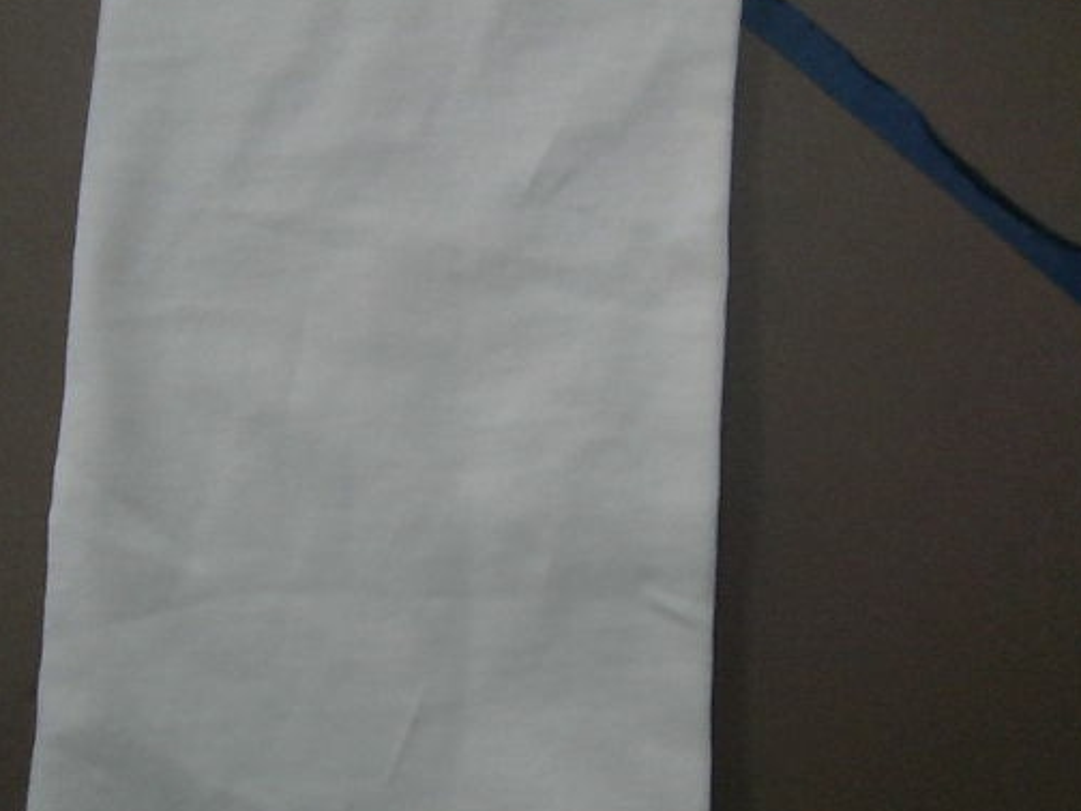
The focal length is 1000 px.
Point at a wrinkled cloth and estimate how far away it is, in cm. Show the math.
Position in the image: (372, 719)
Endpoints: (56, 471), (714, 495)
Size in the image = √((714 - 56)² + (495 - 471)²) = 658 px
Real size ≈ 12.3 cm
Depth = focal length · real size / size in the image = 1000 · 12.3 / 658 = 18.7 cm
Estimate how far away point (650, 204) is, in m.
0.189
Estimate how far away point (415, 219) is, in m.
0.192
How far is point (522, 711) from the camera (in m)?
0.174
